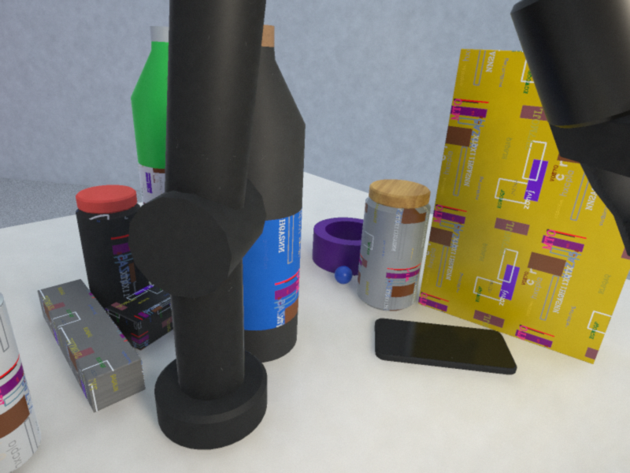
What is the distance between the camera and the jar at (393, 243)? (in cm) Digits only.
49.4
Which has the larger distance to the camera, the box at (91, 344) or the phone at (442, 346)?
phone
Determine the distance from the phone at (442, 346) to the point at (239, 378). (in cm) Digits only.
22.9
